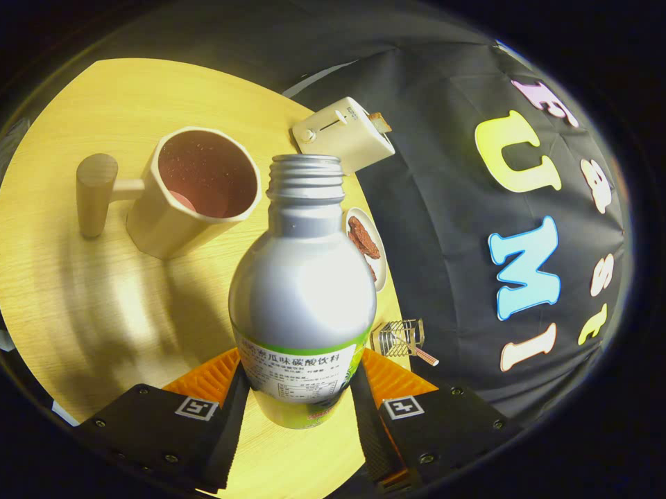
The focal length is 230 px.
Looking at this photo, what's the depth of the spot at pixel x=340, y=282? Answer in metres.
0.079 m.

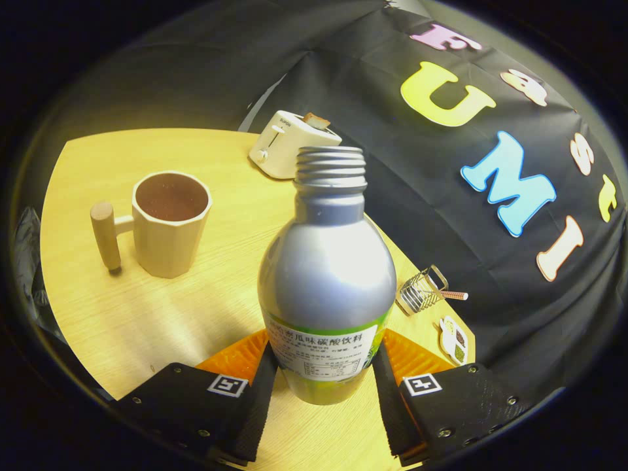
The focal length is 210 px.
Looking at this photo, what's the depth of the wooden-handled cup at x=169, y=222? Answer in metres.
0.152 m.

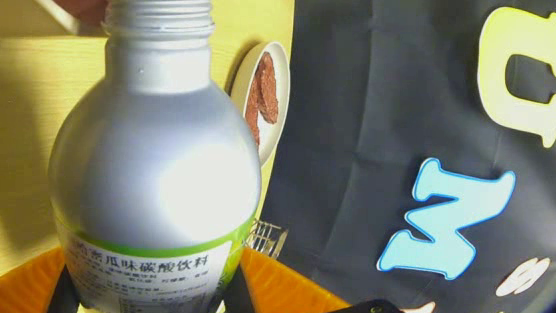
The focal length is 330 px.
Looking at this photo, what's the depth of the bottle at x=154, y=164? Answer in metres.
0.070 m.

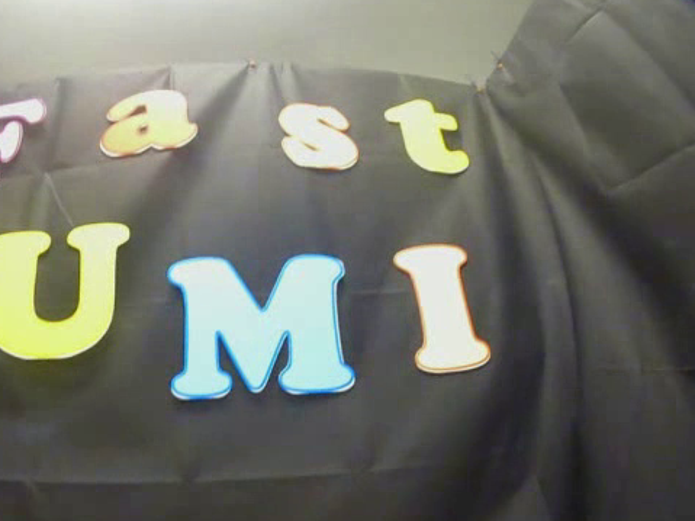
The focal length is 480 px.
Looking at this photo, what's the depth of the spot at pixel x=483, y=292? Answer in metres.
0.923 m.

